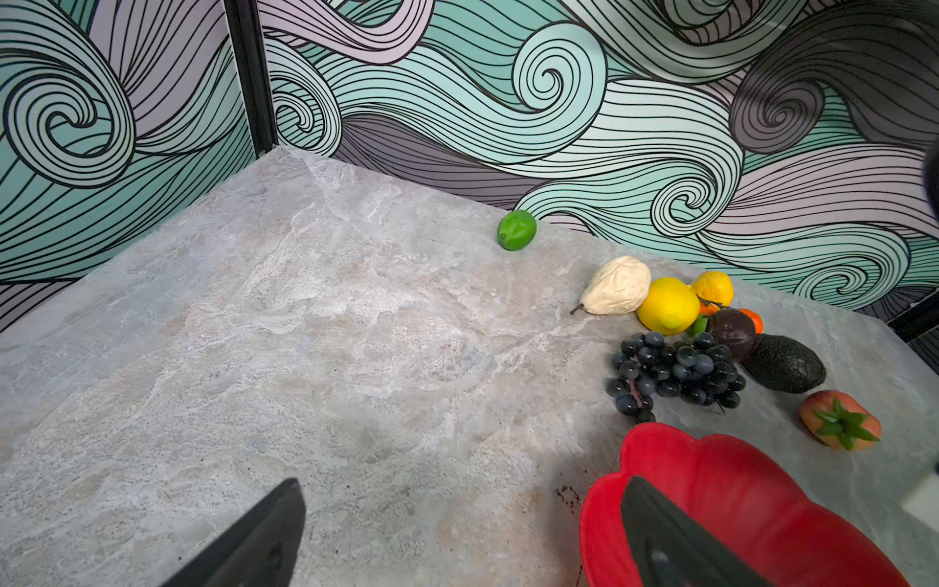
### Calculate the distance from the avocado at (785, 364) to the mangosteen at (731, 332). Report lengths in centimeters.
6.7 cm.

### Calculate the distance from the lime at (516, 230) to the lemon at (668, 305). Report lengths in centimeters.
21.7 cm.

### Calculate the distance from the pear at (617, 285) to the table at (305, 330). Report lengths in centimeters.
36.8 cm.

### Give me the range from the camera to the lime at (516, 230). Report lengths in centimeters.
47.7 cm.

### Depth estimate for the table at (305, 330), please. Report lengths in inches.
12.9 in.

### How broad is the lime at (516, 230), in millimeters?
61 mm.

